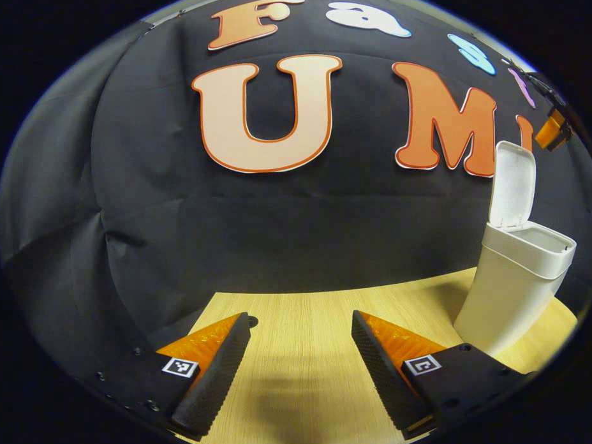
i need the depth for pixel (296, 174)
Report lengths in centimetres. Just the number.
41.5
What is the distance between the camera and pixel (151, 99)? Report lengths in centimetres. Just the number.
32.4
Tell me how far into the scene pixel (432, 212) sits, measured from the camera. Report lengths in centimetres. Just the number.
43.9
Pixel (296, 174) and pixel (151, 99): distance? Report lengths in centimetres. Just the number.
44.7
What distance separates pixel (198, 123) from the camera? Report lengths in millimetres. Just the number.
367
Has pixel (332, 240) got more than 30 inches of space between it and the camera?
nope
